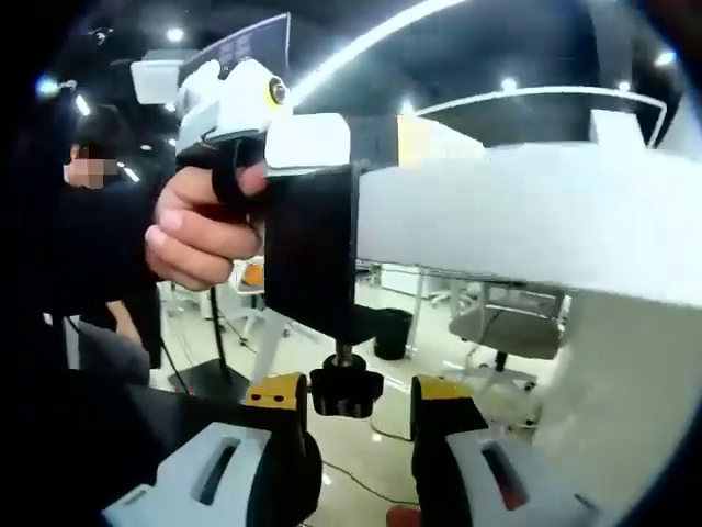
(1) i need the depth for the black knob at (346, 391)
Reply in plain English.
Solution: The distance between the camera and the black knob at (346, 391) comes out to 0.089 metres.
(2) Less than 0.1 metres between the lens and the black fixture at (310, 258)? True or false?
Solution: true
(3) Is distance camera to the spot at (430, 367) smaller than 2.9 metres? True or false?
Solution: true
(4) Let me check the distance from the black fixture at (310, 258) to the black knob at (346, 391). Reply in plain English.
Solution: The black fixture at (310, 258) and the black knob at (346, 391) are 0.059 metres apart.
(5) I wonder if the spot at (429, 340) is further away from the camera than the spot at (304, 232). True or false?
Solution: true
